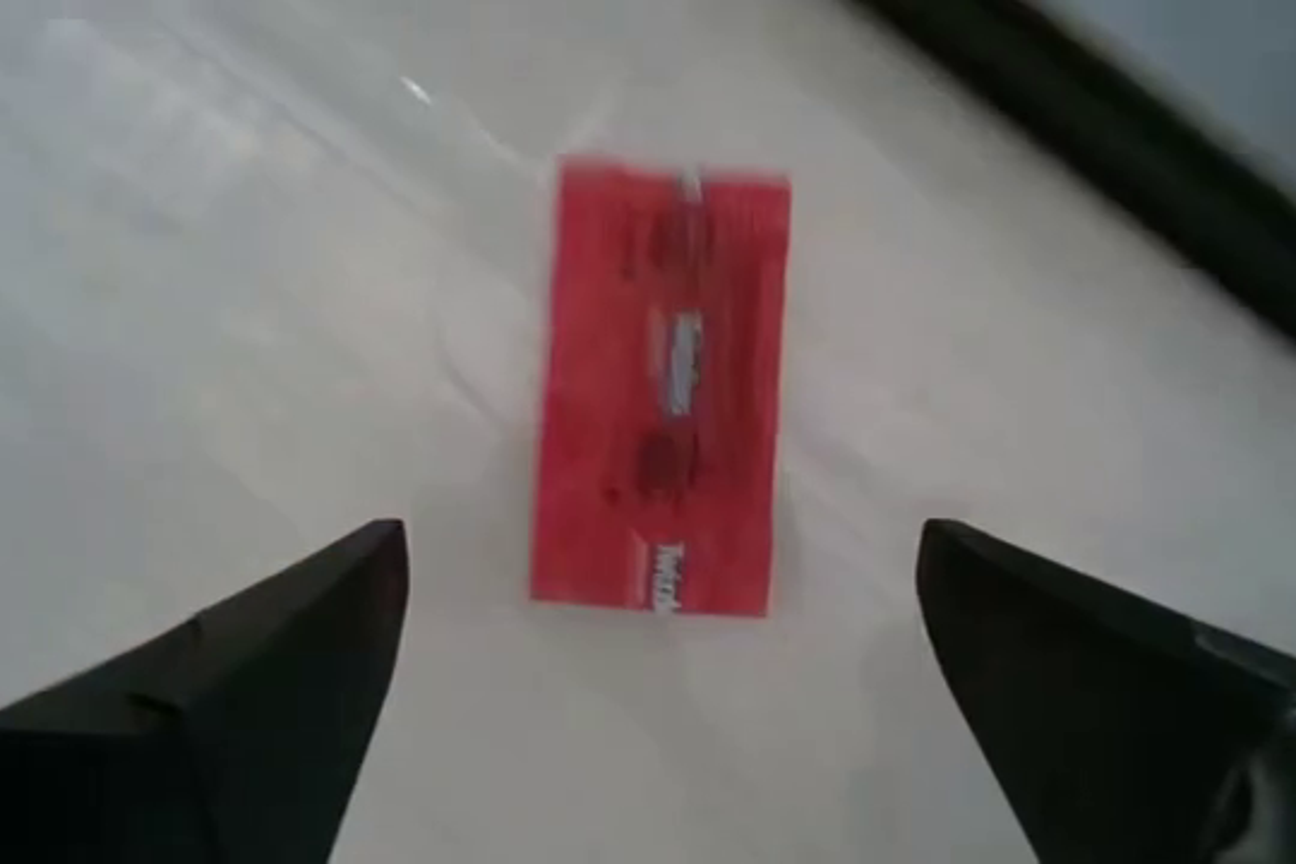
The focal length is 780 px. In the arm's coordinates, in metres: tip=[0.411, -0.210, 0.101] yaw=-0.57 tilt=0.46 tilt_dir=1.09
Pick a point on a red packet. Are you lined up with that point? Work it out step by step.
Red packet: pixel (656, 490)
Spot straight below the gripper: (660, 540)
Gap right in the image ≈ -0.001 m
Gap up in the image ≈ 0.013 m
Image right, in the arm's axes = (cos(yaw), sin(yaw)) = (cos(-0.57), sin(-0.57)) = (0.842, -0.540)
Image up, in the arm's axes = (-sin(yaw), cos(yaw)) = (0.540, 0.842)
Move = gap right × image right + gap up × image up = -0.001 × (0.842, -0.540) + 0.013 × (0.540, 0.842) = (0.006, 0.011) m
Target = tip + move = (0.411, -0.210) + (0.006, 0.011) = (0.417, -0.199) m
Distance to move = √(0.006² + 0.011²) = 0.013 m
Lined up (within 0.02 m)? 0.013 < 0.02, so yes
